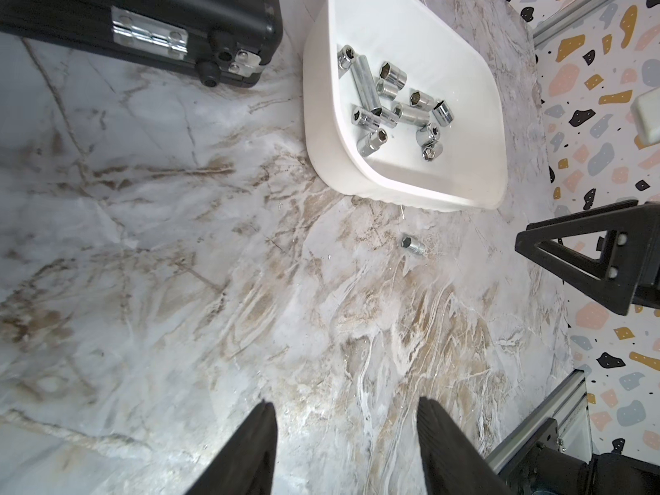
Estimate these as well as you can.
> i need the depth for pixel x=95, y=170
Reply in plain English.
It's about 167 mm away.
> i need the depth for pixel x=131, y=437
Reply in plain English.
It's about 160 mm away.
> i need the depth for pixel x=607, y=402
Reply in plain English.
It's about 537 mm away.
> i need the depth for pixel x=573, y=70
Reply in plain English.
It's about 575 mm away.
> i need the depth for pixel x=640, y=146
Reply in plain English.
It's about 497 mm away.
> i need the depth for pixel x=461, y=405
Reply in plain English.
It's about 322 mm away.
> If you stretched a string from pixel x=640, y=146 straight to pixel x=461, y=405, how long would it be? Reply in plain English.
Close to 591 mm.
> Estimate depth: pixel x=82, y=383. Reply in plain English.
153 mm or so.
